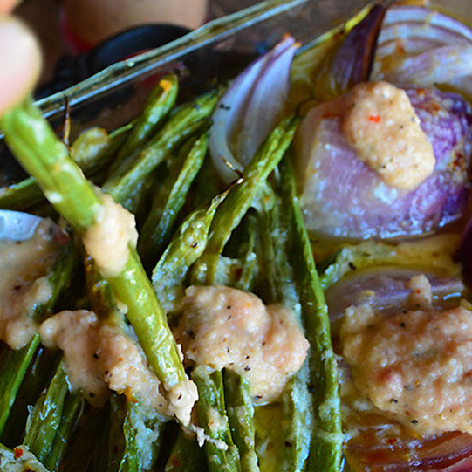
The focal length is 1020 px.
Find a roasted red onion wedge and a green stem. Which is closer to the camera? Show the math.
Roasted red onion wedge: at (251, 108), depth ≈ 38.1 cm
Green stem: at (80, 218), depth ≈ 23.4 cm
Compare the depths: 23.4 < 38.1
Closer: green stem
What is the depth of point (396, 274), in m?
0.350
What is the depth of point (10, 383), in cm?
31.1
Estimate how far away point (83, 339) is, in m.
0.310
